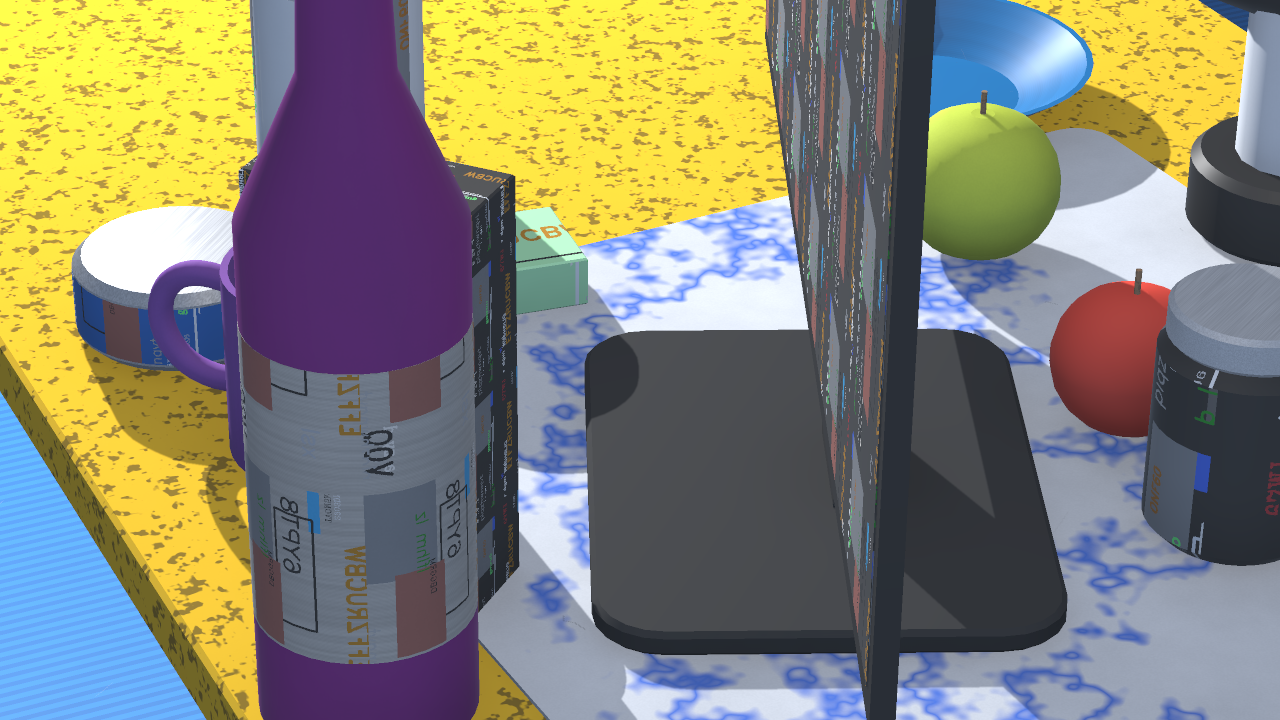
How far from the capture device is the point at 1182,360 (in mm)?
1227

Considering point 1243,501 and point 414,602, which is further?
point 1243,501

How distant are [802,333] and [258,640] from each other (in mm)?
319

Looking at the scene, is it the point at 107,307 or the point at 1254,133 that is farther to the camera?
the point at 1254,133

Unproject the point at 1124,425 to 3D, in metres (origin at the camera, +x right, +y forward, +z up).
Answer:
(0.186, 1.312, -0.025)

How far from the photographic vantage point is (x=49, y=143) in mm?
1555

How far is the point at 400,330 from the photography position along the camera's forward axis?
3.511 feet

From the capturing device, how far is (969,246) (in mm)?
1435

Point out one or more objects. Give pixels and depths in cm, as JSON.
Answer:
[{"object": "monitor", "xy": [747, 425], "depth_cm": 132.0}]

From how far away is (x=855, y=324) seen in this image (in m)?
1.07

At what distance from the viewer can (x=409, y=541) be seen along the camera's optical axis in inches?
43.68

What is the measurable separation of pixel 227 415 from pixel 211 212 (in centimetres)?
11.0

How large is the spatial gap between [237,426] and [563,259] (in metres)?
0.18

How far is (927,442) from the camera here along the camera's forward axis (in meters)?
1.31

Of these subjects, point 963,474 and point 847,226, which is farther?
point 963,474

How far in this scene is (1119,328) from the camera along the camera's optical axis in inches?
51.24

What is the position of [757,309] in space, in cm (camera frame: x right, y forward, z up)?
(4.9, 142.1, 2.1)

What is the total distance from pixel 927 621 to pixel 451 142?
445mm
